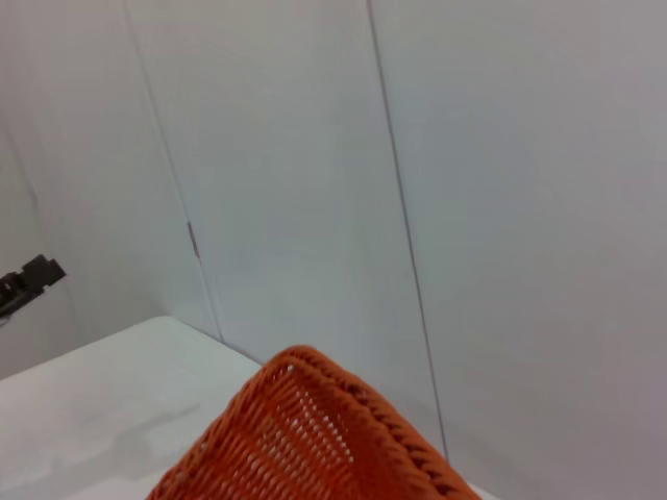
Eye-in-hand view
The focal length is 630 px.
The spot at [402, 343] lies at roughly 49.9 cm from the camera.
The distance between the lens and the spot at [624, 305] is 32.9 cm.
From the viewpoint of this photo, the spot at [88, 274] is 118.0 cm away.
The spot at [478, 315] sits 41.7 cm from the camera.
